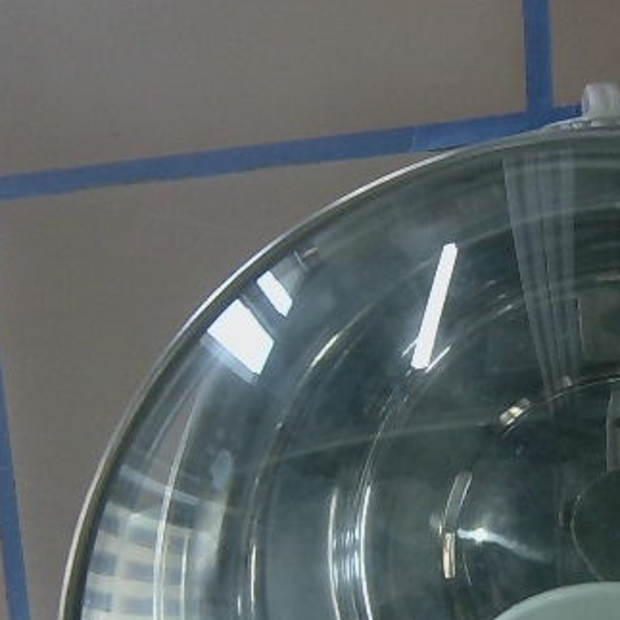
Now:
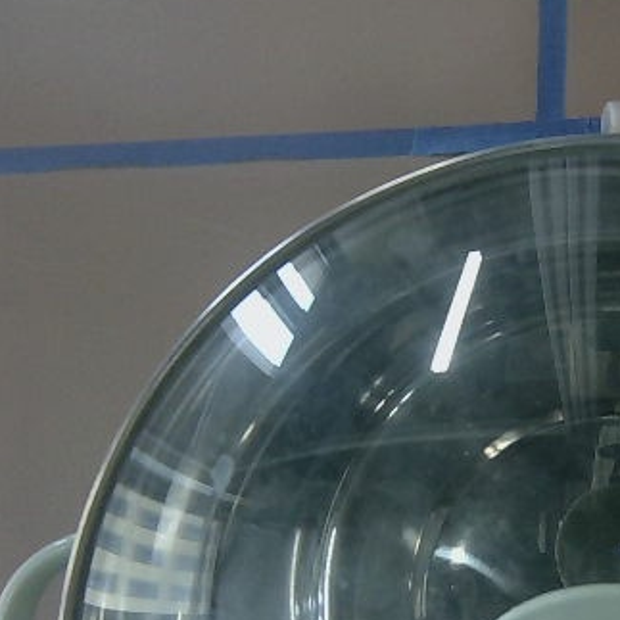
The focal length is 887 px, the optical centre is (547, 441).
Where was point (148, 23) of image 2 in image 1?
[159, 46]
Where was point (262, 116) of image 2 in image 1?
[270, 124]
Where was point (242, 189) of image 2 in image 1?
[256, 194]
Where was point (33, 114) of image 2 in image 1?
[57, 138]
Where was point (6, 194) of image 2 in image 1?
[37, 215]
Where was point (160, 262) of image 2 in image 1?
[184, 268]
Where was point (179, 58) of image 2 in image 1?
[189, 76]
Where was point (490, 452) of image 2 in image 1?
[502, 421]
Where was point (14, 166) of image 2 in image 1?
[43, 188]
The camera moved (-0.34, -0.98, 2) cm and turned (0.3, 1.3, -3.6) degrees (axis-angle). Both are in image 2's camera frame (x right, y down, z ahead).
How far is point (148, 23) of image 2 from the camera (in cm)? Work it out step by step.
Match in image 1: (159, 46)
Lens distortion: small
With the camera's turn undone = (159, 46) rotated by (-0.3, -1.3, 3.6) degrees = (162, 23)
Disparity in x = 162 − 148 = 14 px
Pixels from centre = 162 − 547 = -385 px
Depth = (focal length × move right − pixels from centre × move ahead) ÷ disparity = (887 × (-0.34) − (-385) × 2) ÷ 14 = (-301.58 − (-770)) ÷ 14 = 468.42 ÷ 14 = 33.5 cm
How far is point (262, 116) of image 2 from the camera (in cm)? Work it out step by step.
Match in image 1: (270, 124)
Lens distortion: small
With the camera's turn undone = (270, 124) rotated by (-0.3, -1.3, 3.6) degrees = (269, 110)
Disparity in x = 269 − 262 = 7 px, too small to triangulate
Estimated depth ≈ 32.9 cm
